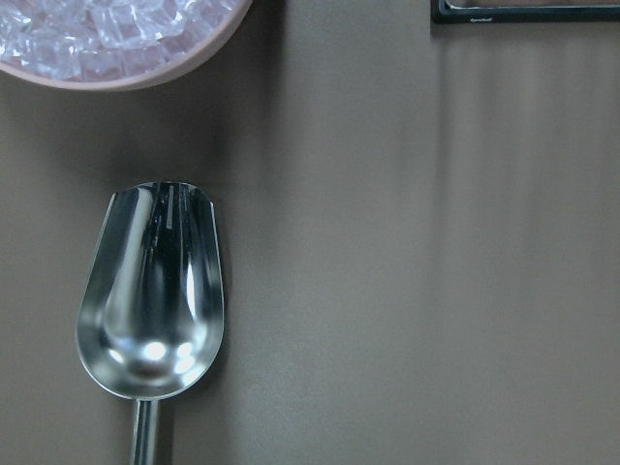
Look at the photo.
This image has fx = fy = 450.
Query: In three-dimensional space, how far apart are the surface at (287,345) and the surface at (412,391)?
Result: About 4.0 in, straight-line.
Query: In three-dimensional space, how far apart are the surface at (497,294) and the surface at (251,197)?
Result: About 7.9 in, straight-line.
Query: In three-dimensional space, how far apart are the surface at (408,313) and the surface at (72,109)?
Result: About 11.4 in, straight-line.
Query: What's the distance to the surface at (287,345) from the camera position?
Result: Its depth is about 13.3 in.
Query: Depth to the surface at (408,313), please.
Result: It's about 13.4 in away.
